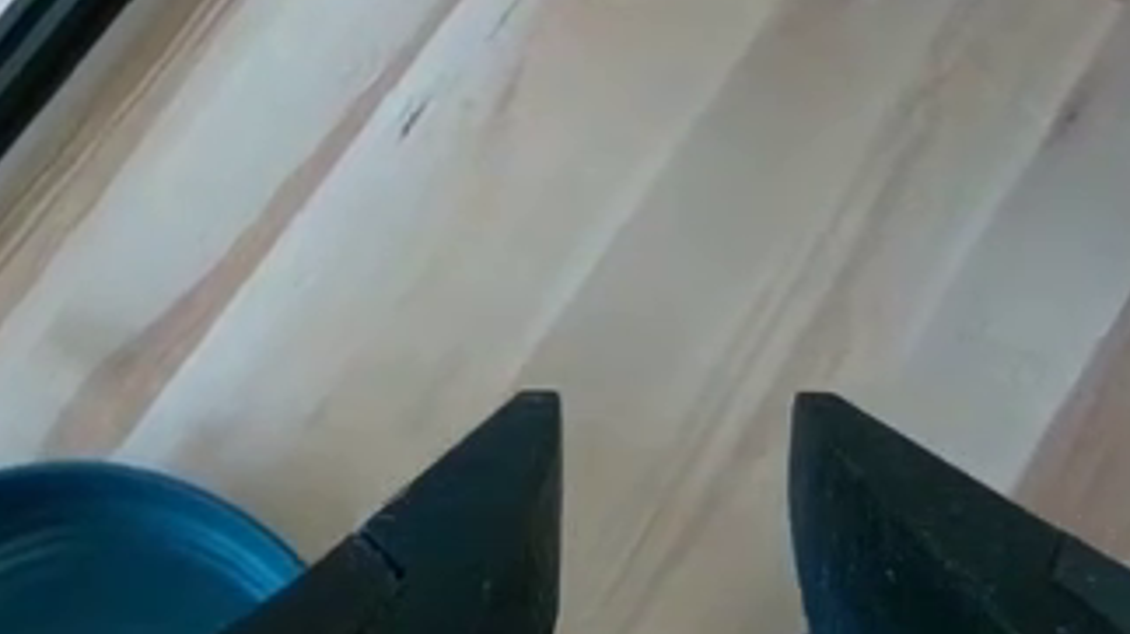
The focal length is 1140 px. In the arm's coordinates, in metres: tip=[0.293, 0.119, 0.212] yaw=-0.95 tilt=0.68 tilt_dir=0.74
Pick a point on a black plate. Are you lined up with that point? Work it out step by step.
Black plate: pixel (68, 558)
Going straight down, the gripper lands at: (701, 564)
Gap right in the picture ≈ -0.179 m
Gap up in the picture ≈ 0.002 m
Picture right, in the arm's axes = (cos(yaw), sin(yaw)) = (cos(-0.95), sin(-0.95)) = (0.582, -0.813)
Picture up, in the arm's axes = (-sin(yaw), cos(yaw)) = (0.813, 0.582)
Move = gap right × picture right + gap up × picture up = -0.179 × (0.582, -0.813) + 0.002 × (0.813, 0.582) = (-0.103, 0.147) m
New position = tip + move = (0.293, 0.119) + (-0.103, 0.147) = (0.190, 0.266) m
Distance to move = √((-0.103)² + 0.147²) = 0.179 m
Lined up (within 0.02 m)? 0.179 ≥ 0.02, so no
